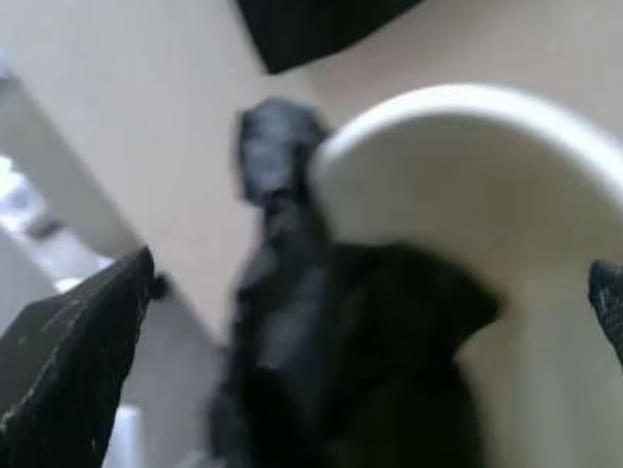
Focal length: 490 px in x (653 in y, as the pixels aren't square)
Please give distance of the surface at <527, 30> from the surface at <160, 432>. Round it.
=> 0.83 metres.
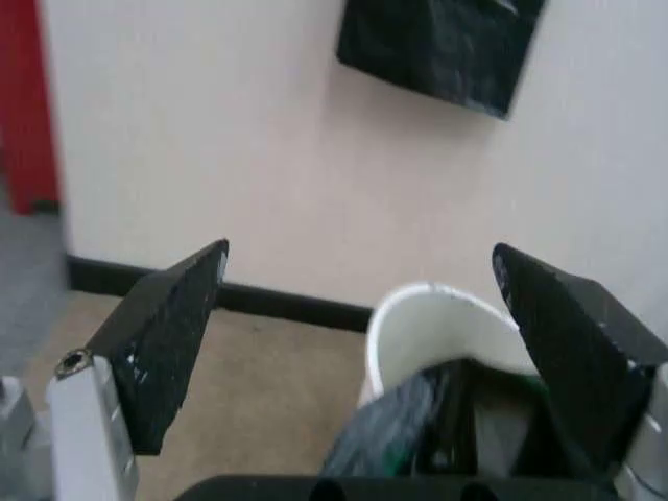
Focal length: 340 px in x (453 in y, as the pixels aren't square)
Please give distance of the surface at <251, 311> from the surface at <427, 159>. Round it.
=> 0.41 metres.
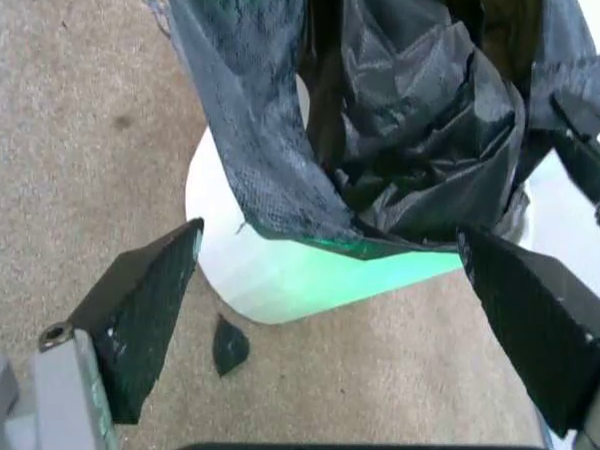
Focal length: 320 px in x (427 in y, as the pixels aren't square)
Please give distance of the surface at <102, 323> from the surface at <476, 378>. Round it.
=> 0.79 metres.
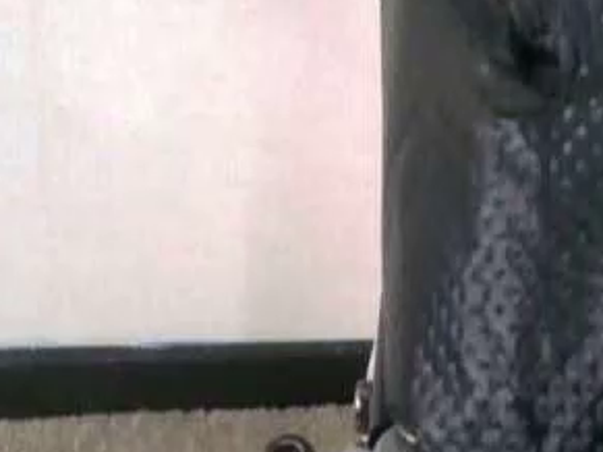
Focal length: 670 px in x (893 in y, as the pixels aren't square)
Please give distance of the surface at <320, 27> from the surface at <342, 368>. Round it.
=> 0.23 metres.
